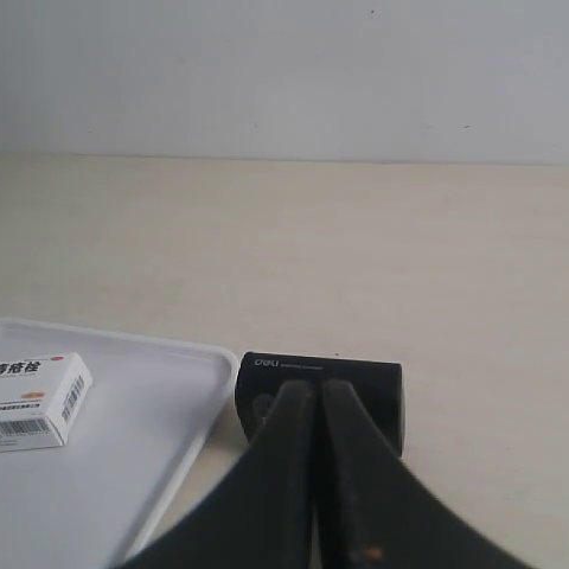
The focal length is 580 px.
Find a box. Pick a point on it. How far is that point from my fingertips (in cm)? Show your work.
Where the fingertips would meet: pixel (321, 425), depth: about 12.0 cm
Box: pixel (13, 402), depth: about 39.5 cm
Ahead = object depth - fingertip depth = 39.5 - 12.0 = 27.5 cm
Right of the fingertips: about -20.3 cm
Down from the fingertips: about 6.1 cm
Total distance = sqrt(ahead^2 + right^2 + down^2) = sqrt(27.5^2 + (-20.3)^2 + 6.1^2) = 34.7 cm
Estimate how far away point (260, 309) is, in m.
0.49
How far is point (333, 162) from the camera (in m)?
0.69
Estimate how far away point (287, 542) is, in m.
0.07
